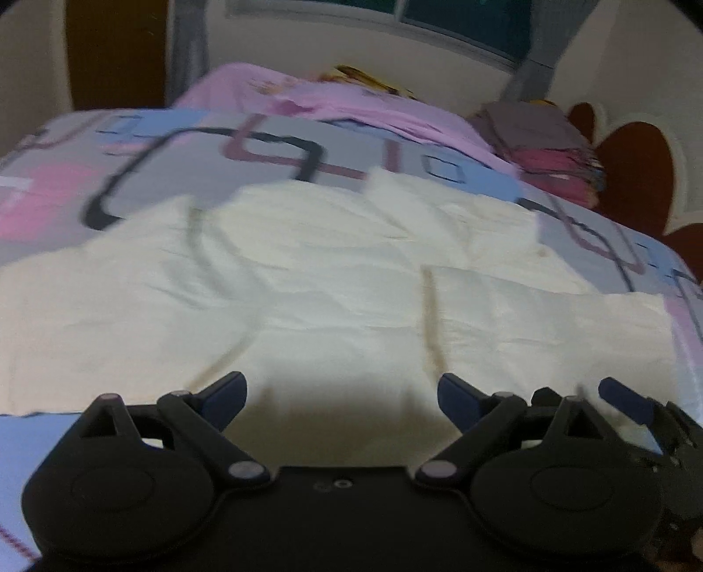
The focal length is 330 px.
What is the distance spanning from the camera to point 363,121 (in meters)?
0.602

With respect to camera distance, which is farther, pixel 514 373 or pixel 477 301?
pixel 477 301

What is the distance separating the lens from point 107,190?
0.312 metres

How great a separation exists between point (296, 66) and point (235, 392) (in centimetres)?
182.6

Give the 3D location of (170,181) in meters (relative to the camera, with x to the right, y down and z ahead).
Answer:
(-0.212, -0.141, 0.342)

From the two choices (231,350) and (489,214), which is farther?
(489,214)

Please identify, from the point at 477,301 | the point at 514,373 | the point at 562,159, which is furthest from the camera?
the point at 562,159

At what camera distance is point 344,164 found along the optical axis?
1.414 ft

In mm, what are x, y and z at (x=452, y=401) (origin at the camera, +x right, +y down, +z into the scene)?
(46, 43, 128)

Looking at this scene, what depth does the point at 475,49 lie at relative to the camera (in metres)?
1.308

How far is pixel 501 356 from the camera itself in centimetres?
26.1

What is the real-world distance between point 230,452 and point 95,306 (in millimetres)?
220

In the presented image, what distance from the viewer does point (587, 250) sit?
44.5 cm

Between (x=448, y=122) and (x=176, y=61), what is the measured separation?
1.497 meters

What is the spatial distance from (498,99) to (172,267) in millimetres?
1995

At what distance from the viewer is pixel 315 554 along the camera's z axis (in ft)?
0.127

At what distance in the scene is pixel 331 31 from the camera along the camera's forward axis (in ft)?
4.211

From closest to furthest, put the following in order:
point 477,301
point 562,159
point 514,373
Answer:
1. point 514,373
2. point 477,301
3. point 562,159

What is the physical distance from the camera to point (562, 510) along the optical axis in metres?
0.040

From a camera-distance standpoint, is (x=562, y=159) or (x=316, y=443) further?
(x=562, y=159)

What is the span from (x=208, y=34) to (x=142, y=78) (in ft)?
1.589

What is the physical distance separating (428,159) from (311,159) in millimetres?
201

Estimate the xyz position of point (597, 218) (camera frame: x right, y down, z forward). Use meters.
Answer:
(0.561, -0.175, 0.547)
